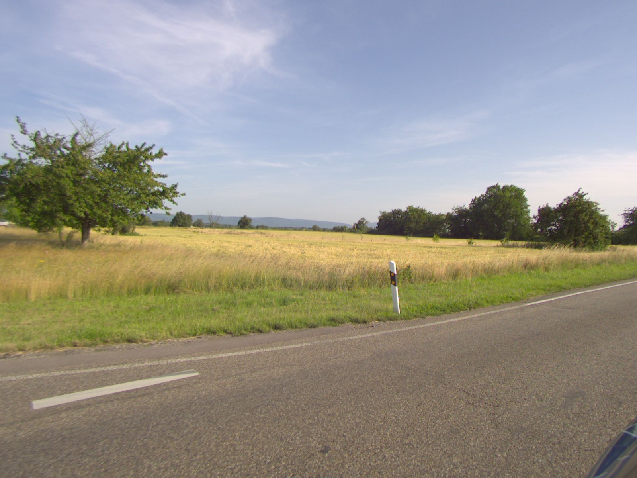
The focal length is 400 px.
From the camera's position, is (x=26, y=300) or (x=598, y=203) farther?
(x=598, y=203)

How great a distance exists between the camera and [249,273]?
11.8 m

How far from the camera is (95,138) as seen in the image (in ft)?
79.8

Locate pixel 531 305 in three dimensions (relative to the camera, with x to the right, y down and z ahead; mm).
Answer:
(4729, 1417, 8811)

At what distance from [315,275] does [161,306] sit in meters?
4.86

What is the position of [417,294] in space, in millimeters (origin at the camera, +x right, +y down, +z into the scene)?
(2489, 1327, 9921)

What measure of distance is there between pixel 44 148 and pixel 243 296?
17517 millimetres

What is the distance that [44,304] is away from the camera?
30.7 ft

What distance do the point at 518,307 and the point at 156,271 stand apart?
383 inches

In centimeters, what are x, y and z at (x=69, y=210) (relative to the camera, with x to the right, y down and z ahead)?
(-1498, -163, 2364)

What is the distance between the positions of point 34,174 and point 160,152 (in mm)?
7210

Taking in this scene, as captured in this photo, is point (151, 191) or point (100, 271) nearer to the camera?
point (100, 271)

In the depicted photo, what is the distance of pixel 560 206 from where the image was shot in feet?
121

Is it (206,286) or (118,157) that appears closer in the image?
(206,286)

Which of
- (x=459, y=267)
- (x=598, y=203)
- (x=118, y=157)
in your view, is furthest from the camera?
(x=598, y=203)

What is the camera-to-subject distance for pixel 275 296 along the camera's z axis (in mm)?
9924

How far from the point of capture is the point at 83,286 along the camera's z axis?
10.7m

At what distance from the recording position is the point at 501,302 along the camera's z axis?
9156mm

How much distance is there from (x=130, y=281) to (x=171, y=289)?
1.15 m

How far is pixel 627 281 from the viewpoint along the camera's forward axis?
13.6 metres

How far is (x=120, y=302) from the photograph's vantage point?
938cm

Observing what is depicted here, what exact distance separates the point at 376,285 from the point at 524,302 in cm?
430

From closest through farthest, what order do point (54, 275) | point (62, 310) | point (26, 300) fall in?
1. point (62, 310)
2. point (26, 300)
3. point (54, 275)
